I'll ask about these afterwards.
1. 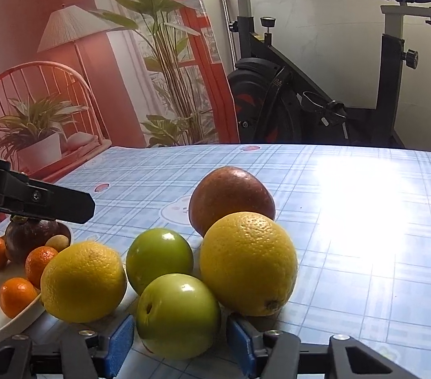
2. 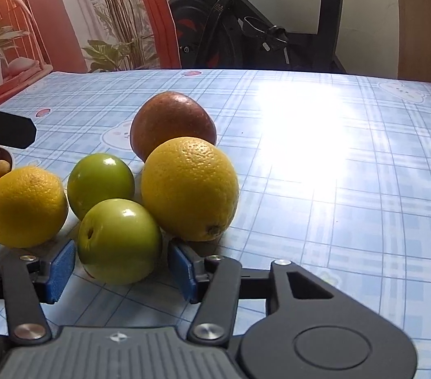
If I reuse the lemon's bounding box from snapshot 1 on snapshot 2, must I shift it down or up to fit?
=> up
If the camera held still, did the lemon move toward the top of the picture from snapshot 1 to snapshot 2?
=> yes
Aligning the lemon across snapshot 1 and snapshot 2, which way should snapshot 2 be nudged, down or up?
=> down
